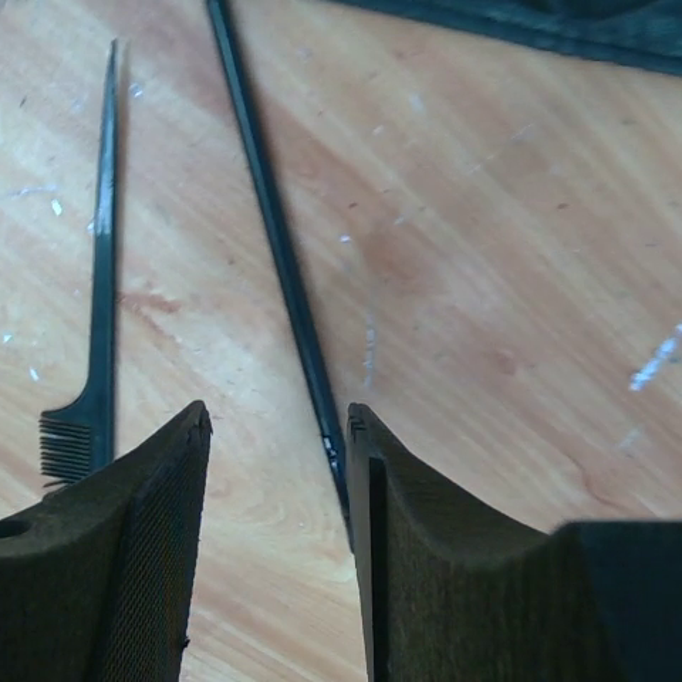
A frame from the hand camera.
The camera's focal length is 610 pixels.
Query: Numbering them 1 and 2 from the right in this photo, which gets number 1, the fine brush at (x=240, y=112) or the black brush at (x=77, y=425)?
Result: The fine brush.
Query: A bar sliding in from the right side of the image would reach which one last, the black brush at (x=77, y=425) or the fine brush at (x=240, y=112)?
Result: The black brush.
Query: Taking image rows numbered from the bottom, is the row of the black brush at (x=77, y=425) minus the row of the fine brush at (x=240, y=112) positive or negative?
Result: Negative.
